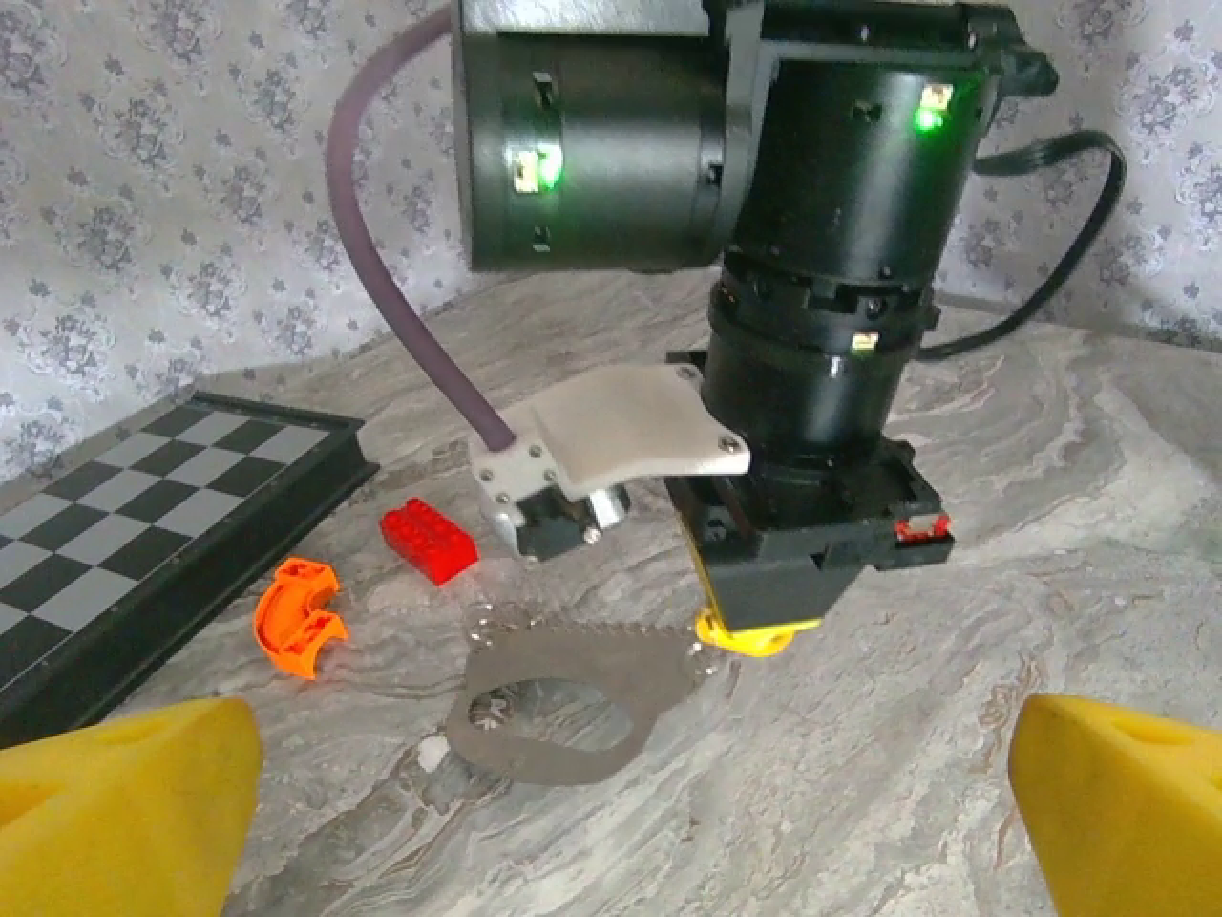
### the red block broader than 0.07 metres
no

